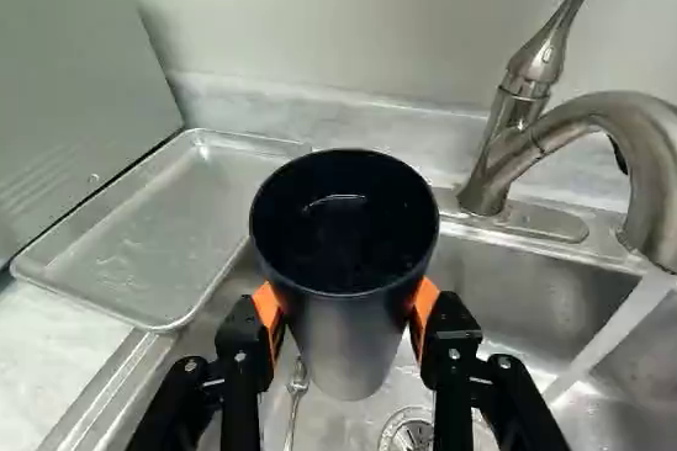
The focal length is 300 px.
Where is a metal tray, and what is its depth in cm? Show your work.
Pixel: (142, 253)
Edges: (86, 301), (289, 142)
Span in pixels = √((289 − 86)² + (301 − 142)²) = 258 px
True span ≈ 32.3 cm
Depth = focal length × true span / span in pixels = 300 × 32.3 / 258 = 37.6 cm
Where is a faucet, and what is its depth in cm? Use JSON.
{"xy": [673, 159], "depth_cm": 13.0}
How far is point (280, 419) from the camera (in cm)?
40.4
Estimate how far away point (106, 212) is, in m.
0.394
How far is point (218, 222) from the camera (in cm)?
37.9
